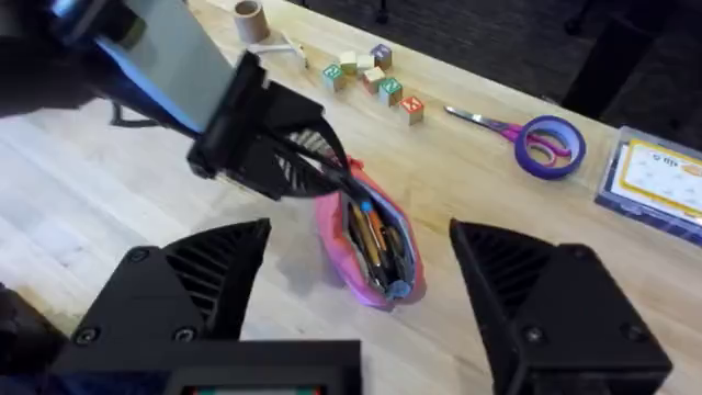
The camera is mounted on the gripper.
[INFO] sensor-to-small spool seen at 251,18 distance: 75 cm
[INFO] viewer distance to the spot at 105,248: 59 cm
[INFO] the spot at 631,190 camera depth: 55 cm
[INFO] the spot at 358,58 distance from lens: 72 cm
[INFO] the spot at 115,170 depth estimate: 65 cm
